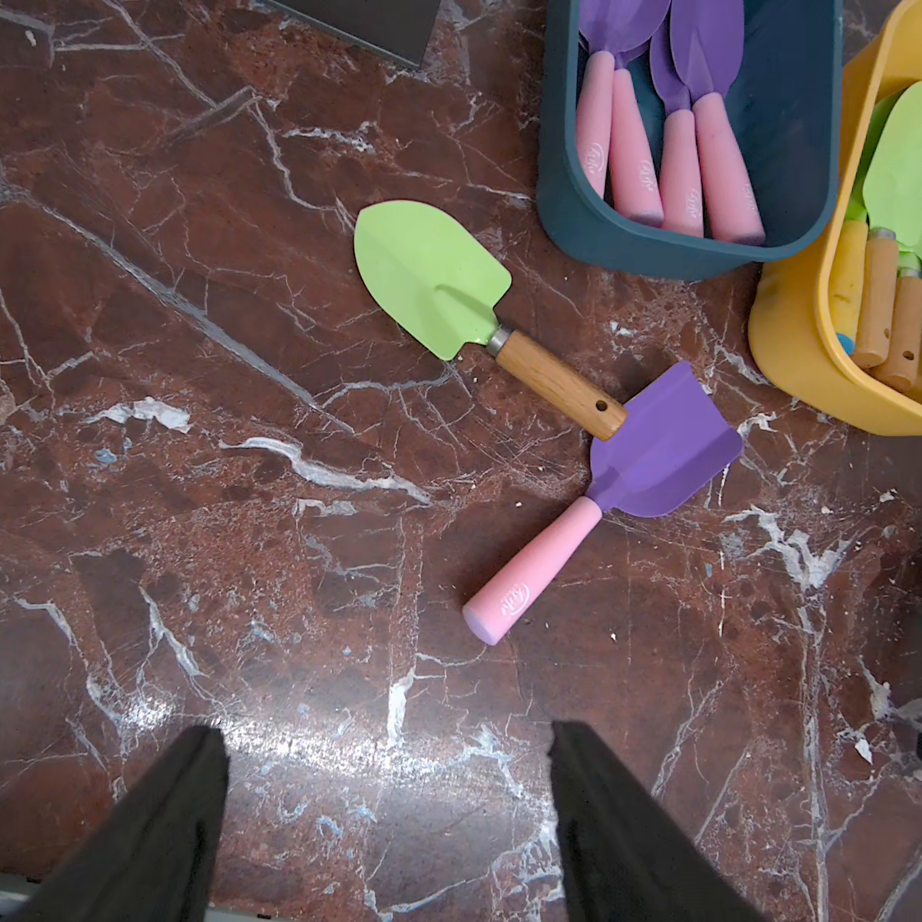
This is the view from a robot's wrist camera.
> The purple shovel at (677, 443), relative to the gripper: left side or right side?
Right, that's it.
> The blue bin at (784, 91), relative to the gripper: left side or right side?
Right, that's it.
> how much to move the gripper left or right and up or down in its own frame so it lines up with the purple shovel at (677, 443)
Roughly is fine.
It's 185 mm right and 51 mm down in the gripper's frame.
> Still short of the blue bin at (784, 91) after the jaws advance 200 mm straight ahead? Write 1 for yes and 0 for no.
1
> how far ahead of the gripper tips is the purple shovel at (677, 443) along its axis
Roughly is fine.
That'd be 232 mm.
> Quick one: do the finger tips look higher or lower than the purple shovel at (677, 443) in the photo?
In the photo, the finger tips appear lower than the purple shovel at (677, 443).
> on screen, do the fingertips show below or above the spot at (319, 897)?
In the image, the fingertips are above the spot at (319, 897).
